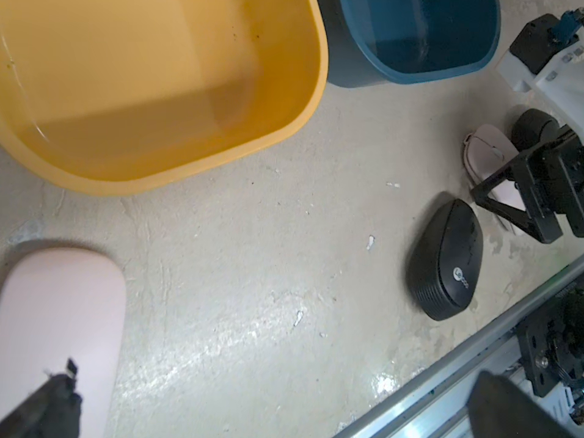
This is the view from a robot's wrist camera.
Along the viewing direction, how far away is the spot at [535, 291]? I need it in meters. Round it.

The depth is 0.44 meters.

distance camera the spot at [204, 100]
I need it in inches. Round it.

Close to 10 inches.

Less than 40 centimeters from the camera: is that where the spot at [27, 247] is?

Yep

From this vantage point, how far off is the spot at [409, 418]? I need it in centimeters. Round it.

35 centimeters from the camera.

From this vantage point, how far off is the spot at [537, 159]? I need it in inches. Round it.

Maybe 12 inches.

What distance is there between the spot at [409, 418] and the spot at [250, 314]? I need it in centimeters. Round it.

About 17 centimeters.

